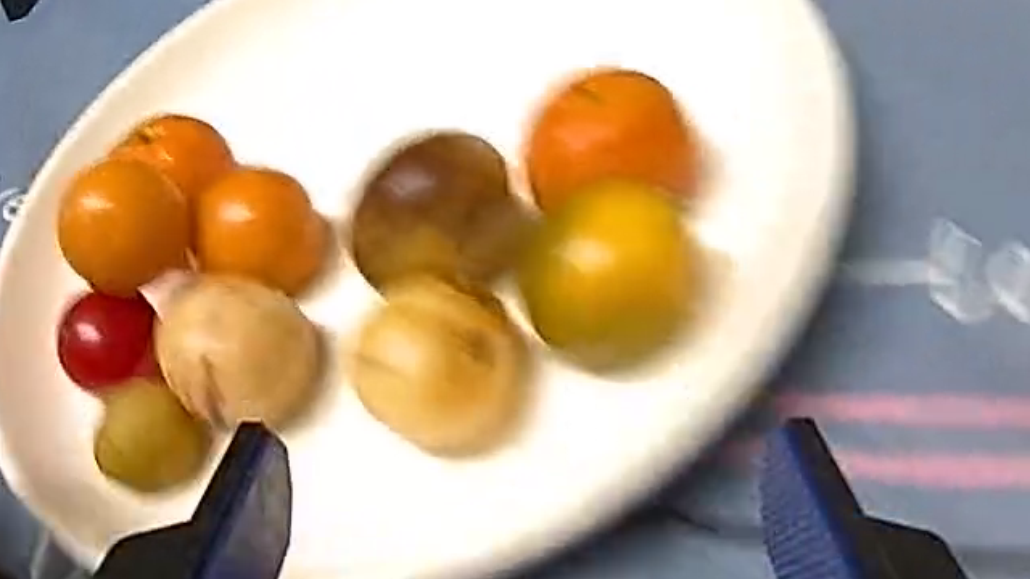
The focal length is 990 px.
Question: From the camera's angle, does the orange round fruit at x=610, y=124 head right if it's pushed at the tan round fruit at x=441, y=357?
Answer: no

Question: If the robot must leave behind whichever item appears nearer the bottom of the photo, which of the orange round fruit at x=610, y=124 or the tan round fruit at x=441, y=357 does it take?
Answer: the orange round fruit

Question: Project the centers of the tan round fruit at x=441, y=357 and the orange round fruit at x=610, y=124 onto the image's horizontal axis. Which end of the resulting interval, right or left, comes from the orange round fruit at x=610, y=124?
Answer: right

